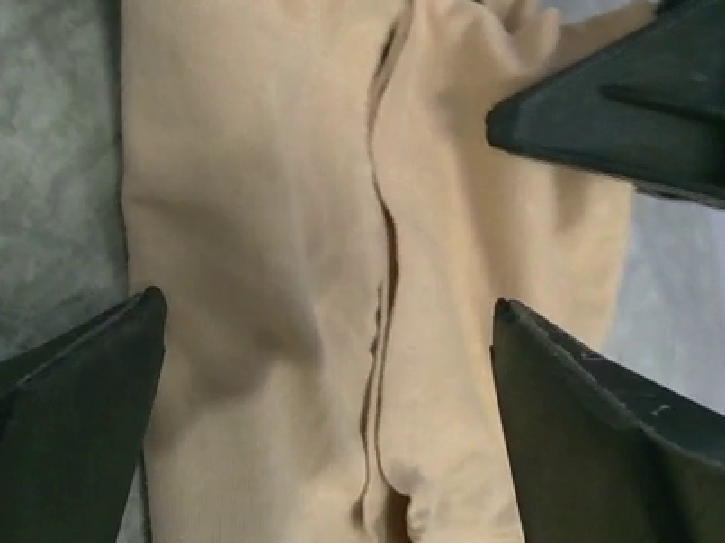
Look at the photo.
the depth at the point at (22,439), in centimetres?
8.9 cm.
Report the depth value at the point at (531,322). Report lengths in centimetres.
12.6 cm.
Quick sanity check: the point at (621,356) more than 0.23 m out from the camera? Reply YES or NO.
YES.
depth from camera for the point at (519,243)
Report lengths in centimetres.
23.4 cm.
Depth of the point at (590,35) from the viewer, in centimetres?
22.0 cm.
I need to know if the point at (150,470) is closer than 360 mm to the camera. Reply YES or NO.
YES.
